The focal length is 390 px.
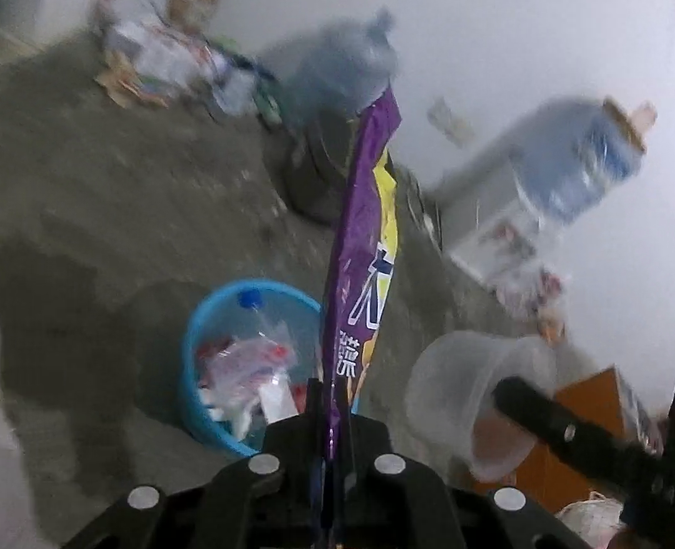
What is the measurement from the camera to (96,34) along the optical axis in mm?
867

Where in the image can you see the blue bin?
(207, 348)

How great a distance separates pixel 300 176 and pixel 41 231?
0.601 meters

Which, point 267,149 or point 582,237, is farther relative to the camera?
point 582,237

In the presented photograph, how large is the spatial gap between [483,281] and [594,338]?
941 mm

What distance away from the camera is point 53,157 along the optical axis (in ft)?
2.066

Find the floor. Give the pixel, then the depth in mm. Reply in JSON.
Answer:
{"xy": [44, 179], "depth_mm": 598}

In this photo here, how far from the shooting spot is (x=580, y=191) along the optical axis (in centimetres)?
102.0

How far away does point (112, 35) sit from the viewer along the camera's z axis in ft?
2.636

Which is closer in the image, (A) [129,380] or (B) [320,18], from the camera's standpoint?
(A) [129,380]

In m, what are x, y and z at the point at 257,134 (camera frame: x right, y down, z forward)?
(-0.230, -0.407, 1.046)

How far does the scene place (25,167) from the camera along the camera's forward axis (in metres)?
0.577

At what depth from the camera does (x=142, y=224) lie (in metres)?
0.695

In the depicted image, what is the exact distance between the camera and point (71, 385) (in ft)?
1.560

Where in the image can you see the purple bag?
[360,247]

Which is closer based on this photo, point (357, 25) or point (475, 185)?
point (357, 25)

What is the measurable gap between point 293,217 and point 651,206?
137.2 centimetres

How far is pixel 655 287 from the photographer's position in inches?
53.72

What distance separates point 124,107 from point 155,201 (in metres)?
0.329

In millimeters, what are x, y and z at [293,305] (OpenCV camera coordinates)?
(-64, 45, 554)
